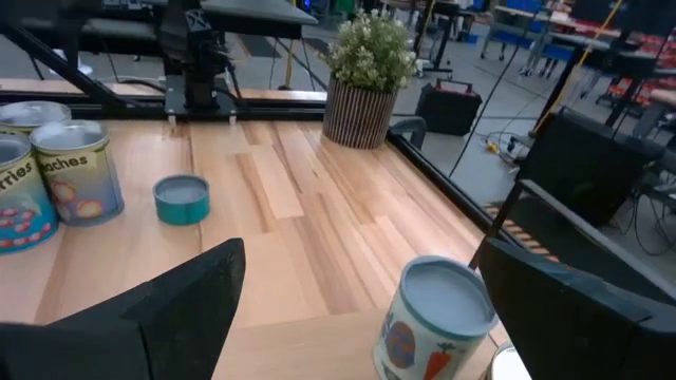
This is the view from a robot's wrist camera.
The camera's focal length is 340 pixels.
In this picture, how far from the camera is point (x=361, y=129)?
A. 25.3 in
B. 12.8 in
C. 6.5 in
A. 25.3 in
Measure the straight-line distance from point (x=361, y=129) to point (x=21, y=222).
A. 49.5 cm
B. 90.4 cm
A. 49.5 cm
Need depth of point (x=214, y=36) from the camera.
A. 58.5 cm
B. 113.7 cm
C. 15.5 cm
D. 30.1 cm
A. 58.5 cm
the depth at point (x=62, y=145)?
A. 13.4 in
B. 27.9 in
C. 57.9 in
A. 13.4 in
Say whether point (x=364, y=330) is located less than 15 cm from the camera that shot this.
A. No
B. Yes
A. No
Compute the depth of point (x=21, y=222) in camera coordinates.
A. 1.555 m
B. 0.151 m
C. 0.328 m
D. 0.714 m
C. 0.328 m
